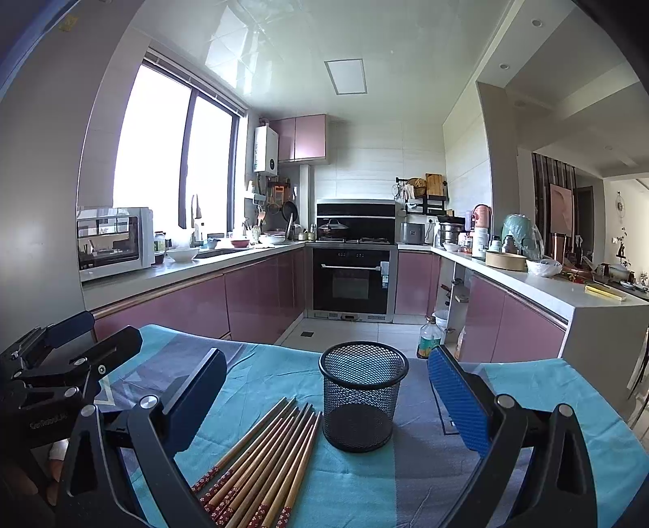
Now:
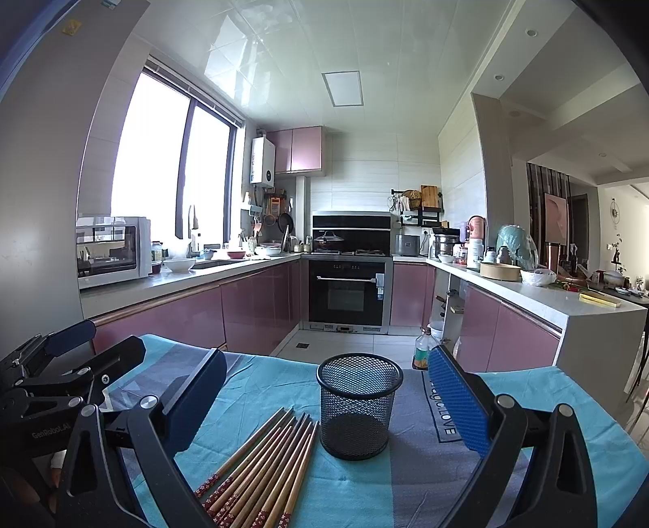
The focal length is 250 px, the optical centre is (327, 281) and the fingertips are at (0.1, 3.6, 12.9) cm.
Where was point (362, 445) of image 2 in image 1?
[365, 437]
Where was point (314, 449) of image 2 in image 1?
[316, 440]
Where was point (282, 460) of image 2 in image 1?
[283, 451]
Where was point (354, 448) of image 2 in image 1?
[357, 440]
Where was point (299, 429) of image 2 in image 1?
[301, 420]
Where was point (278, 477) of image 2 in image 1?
[280, 469]
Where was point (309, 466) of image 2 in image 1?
[311, 458]
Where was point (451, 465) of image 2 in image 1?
[456, 458]
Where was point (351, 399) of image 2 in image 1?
[354, 389]
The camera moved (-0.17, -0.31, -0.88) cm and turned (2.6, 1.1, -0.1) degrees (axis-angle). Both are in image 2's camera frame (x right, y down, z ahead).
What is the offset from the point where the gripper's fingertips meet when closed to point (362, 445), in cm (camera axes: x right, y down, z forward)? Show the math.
In image 1: (365, 437)
Lens distortion: too large to triangulate
Estimated depth ≈ 21.8 cm
Right of the camera ≈ 3.6 cm
Down from the camera ≈ 17.1 cm
Offset = (right, down, depth) - fingertips = (3.6, 17.1, 21.8) - (0.1, 3.6, 12.9) = (3.5, 13.5, 8.9) cm
Is that point where the fingertips would close? no
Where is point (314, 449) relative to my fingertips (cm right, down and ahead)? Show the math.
In image 1: (316, 440)
Lens distortion: too large to triangulate
Estimated depth ≈ 22.9 cm
Right of the camera ≈ -1.4 cm
Down from the camera ≈ 18.4 cm
Offset = (right, down, depth) - fingertips = (-1.4, 18.4, 22.9) - (0.1, 3.6, 12.9) = (-1.5, 14.8, 10.0) cm
Is that point where the fingertips would close? no
